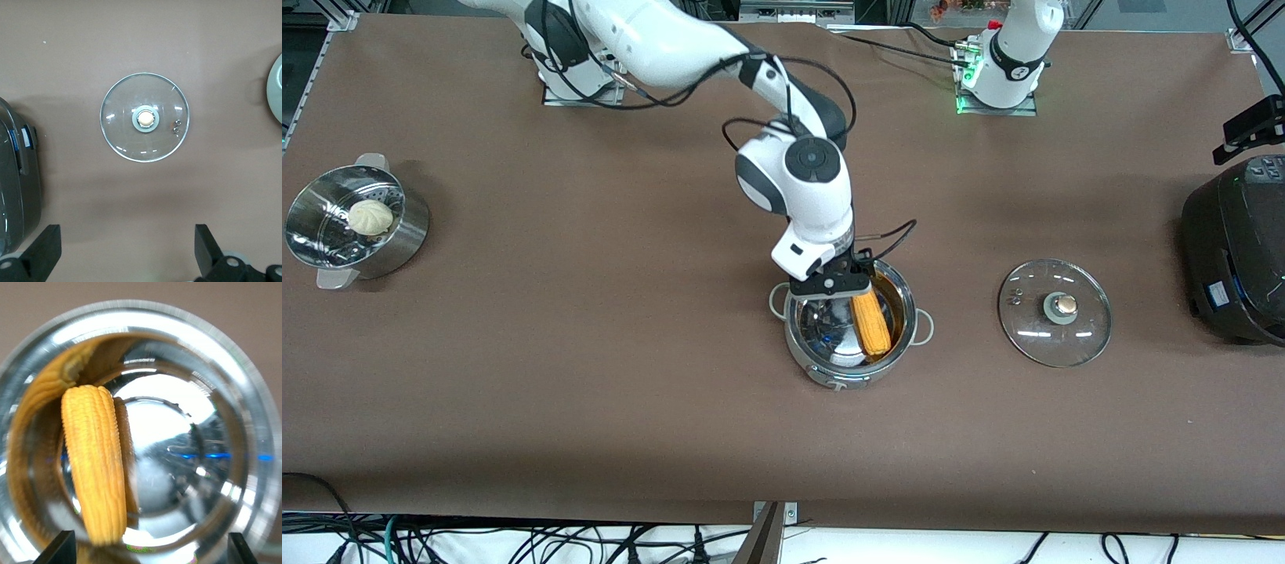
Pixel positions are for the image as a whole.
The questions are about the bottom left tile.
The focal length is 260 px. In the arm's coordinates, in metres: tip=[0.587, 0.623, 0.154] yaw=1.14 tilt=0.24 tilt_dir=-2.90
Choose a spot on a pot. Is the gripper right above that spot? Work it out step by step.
Pot: at (256, 402)
Going straight down, the gripper lands at: (178, 504)
Offset right in the picture ≈ 0.070 m
Offset up in the picture ≈ 0.088 m
Picture right, in the arm's axes = (cos(yaw), sin(yaw)) = (cos(1.14), sin(1.14)) = (0.418, 0.909)
Picture up, in the arm's axes = (-sin(yaw), cos(yaw)) = (-0.909, 0.418)
Move = offset right × picture right + offset up × picture up = 0.070 × (0.418, 0.909) + 0.088 × (-0.909, 0.418) = (-0.051, 0.100) m
Target = tip + move = (0.587, 0.623) + (-0.051, 0.100) = (0.536, 0.723) m
Distance to move = √((-0.051)² + 0.100²) = 0.112 m
Lined up (within 0.02 m)? 0.112 ≥ 0.02, so no
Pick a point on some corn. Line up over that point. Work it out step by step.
Corn: at (93, 470)
Going straight down, the gripper lands at: (178, 504)
Offset right in the picture ≈ -0.068 m
Offset up in the picture ≈ 0.042 m
Picture right, in the arm's axes = (cos(yaw), sin(yaw)) = (cos(1.14), sin(1.14)) = (0.418, 0.909)
Picture up, in the arm's axes = (-sin(yaw), cos(yaw)) = (-0.909, 0.418)
Move = offset right × picture right + offset up × picture up = -0.068 × (0.418, 0.909) + 0.042 × (-0.909, 0.418) = (-0.067, -0.044) m
Target = tip + move = (0.587, 0.623) + (-0.067, -0.044) = (0.520, 0.579) m
Distance to move = √((-0.067)² + (-0.044)²) = 0.080 m
Lined up already (within 0.02 m)? 0.080 ≥ 0.02, so no
